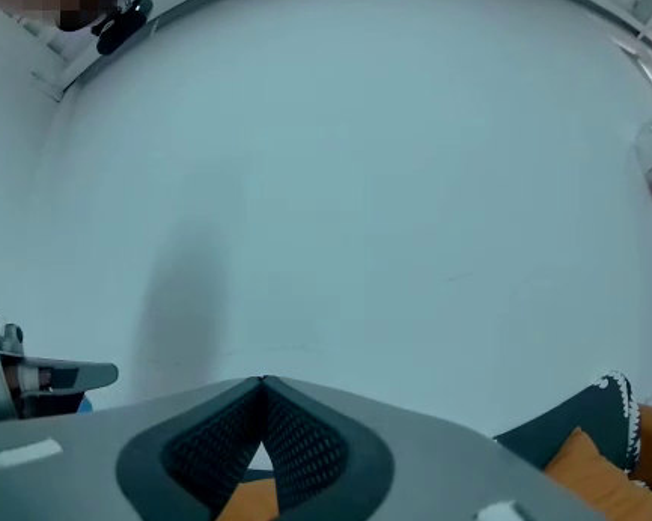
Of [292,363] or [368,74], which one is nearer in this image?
[292,363]

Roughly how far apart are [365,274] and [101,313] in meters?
0.628

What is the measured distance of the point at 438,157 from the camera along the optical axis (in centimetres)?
49.8

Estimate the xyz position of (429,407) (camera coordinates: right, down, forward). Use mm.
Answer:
(184, 239, 341)

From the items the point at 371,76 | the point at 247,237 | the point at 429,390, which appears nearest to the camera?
the point at 429,390

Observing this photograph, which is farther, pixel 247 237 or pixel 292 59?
pixel 292 59

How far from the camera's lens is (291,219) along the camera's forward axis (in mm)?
453

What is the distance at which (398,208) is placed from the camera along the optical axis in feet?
1.497

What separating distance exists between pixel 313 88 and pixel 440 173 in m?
0.429

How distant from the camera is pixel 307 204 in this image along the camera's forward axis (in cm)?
46.3

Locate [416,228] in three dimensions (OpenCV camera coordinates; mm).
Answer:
(175, -62, 441)

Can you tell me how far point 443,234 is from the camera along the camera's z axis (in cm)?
43.7

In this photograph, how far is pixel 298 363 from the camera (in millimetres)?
365

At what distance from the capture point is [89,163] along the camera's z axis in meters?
0.554

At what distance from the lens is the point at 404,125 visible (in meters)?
0.528

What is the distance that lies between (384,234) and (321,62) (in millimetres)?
645

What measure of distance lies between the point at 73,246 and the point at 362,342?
2.856 feet

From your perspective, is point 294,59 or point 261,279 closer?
point 261,279

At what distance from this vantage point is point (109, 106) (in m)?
0.670

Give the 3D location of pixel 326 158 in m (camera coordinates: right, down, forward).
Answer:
(0.006, -0.230, 0.501)

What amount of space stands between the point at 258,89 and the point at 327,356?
2.524ft

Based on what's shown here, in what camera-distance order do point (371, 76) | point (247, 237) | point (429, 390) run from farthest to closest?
point (371, 76) > point (247, 237) > point (429, 390)

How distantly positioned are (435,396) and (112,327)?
0.692 m
